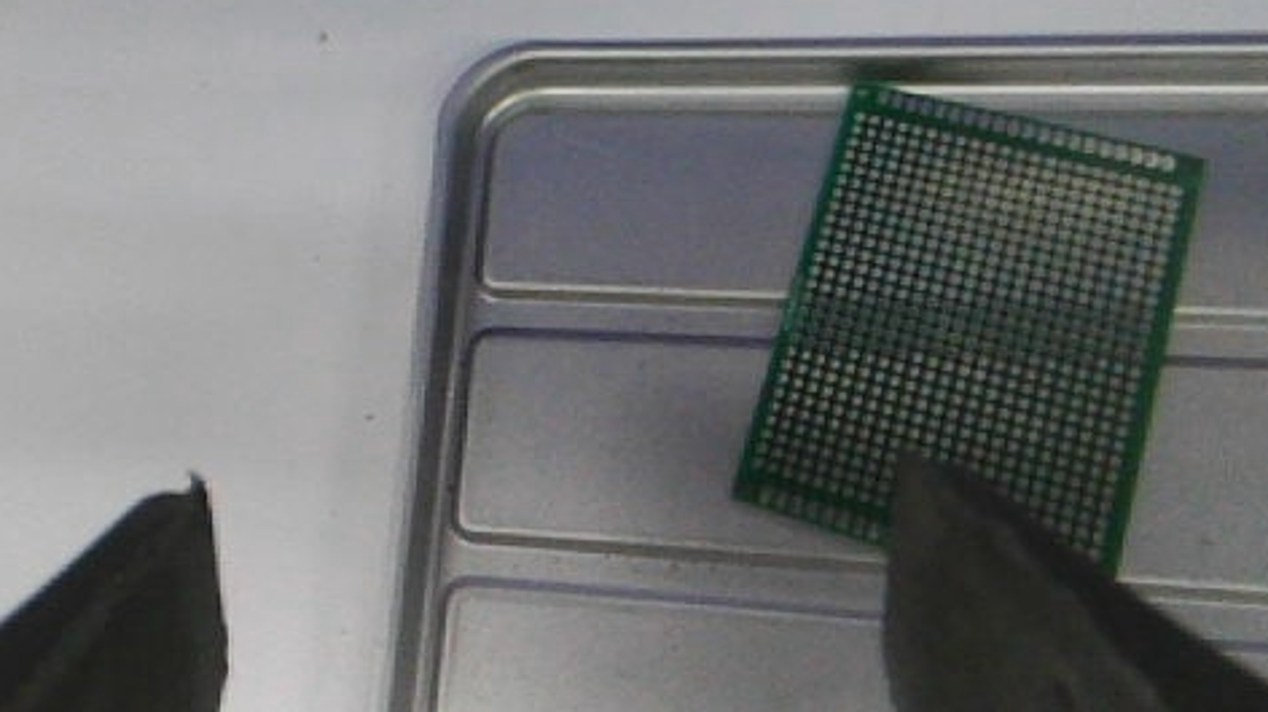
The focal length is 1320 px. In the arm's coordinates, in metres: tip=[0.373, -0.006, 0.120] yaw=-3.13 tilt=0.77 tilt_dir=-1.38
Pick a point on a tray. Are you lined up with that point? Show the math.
Tray: pixel (638, 694)
Spot straight below the gripper: (680, 662)
Gap right in the picture ≈ -0.007 m
Gap up in the picture ≈ -0.005 m
Picture right, in the arm's axes = (cos(yaw), sin(yaw)) = (cos(-3.13), sin(-3.13)) = (-1.000, -0.012)
Picture up, in the arm's axes = (-sin(yaw), cos(yaw)) = (0.012, -1.000)
Move = gap right * picture right + gap up * picture up = -0.007 * (-1.000, -0.012) + (-0.005) * (0.012, -1.000) = (0.007, 0.005) m
Target = tip + move = (0.373, -0.006) + (0.007, 0.005) = (0.380, -0.001) m
Distance to move = sqrt(0.007^2 + 0.005^2) = 0.009 m
Lined up (within 0.02 m)? 0.009 < 0.02, so yes
